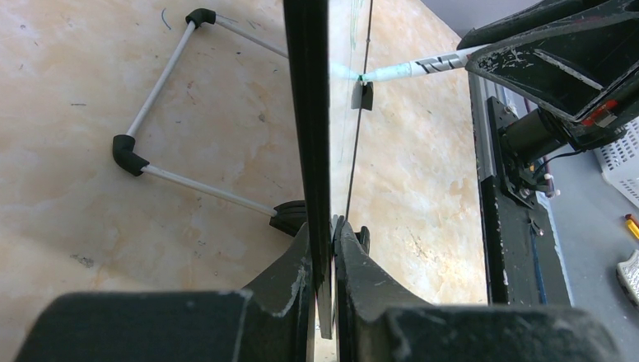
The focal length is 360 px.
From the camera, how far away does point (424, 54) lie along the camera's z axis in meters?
0.510

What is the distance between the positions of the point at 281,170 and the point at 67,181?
130 mm

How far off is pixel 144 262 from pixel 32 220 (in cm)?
5.3

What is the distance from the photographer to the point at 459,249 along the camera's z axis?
1.127ft

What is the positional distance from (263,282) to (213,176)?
15.3cm

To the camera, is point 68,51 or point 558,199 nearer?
point 68,51

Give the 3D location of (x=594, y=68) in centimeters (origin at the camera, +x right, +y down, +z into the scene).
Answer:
(16.0, -6.6, 20.3)

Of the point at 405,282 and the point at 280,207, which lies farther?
the point at 405,282

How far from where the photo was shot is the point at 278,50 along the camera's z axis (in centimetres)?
32.1

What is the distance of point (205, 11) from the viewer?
0.940ft

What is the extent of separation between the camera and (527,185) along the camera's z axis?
466 mm

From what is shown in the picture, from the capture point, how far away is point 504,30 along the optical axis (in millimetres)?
204

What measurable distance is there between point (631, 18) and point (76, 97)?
0.297 m

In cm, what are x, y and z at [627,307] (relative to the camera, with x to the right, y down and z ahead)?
(43.8, 18.0, 49.2)

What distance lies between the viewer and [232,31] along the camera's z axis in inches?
11.89

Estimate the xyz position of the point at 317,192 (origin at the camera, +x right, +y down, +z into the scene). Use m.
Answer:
(0.000, 0.003, 0.078)

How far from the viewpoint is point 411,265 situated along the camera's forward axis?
295mm

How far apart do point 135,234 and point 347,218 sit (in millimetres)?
150

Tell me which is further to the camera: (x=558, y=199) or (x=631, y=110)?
(x=558, y=199)

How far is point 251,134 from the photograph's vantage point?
26.3 centimetres

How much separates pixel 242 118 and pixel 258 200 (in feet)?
0.217

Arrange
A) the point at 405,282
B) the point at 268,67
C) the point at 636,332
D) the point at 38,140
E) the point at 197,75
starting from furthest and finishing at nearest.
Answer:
1. the point at 636,332
2. the point at 268,67
3. the point at 405,282
4. the point at 197,75
5. the point at 38,140

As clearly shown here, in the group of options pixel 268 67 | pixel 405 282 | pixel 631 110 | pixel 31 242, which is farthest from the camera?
pixel 268 67
